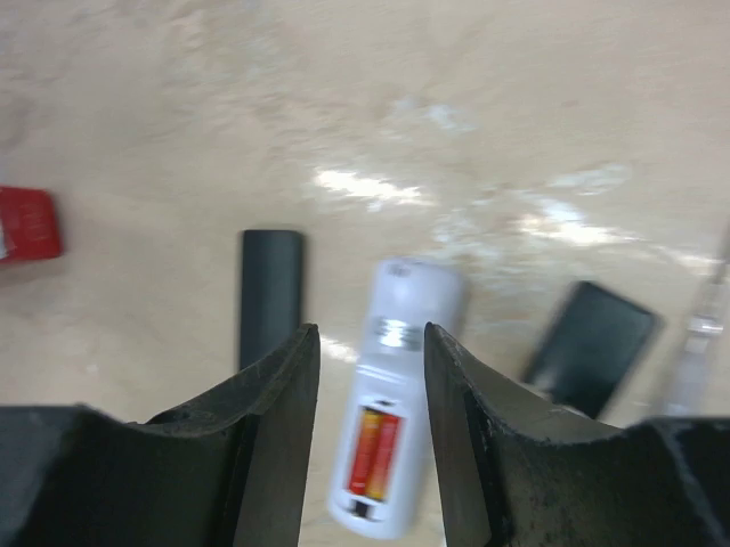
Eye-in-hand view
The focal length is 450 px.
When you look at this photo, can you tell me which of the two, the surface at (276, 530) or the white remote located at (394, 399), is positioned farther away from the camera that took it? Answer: the white remote located at (394, 399)
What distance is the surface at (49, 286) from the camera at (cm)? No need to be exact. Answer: about 32 cm
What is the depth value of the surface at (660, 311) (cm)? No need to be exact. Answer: about 20 cm
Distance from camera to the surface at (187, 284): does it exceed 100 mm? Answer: yes
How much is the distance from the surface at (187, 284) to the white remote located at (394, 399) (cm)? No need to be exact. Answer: about 15 cm
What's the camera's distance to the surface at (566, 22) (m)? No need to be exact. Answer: about 0.21 m
